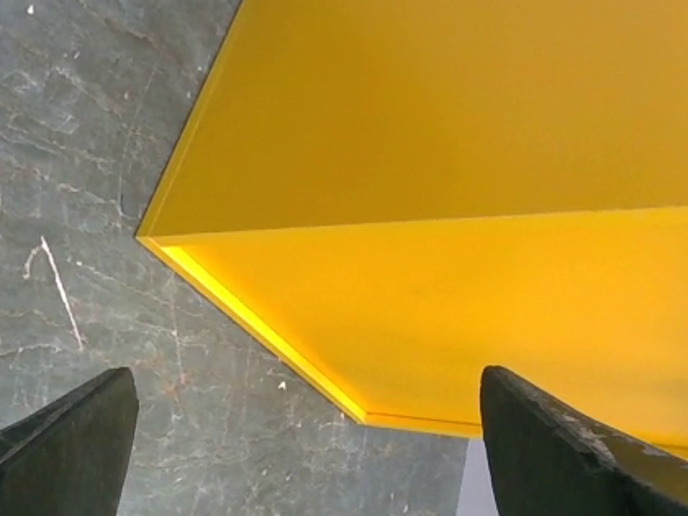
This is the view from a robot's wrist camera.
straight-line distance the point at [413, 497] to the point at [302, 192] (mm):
547
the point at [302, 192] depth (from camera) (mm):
353
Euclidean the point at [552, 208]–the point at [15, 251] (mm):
267
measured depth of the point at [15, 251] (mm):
328
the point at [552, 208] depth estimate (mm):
276
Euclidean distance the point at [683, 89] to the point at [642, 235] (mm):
63
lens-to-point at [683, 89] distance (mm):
279
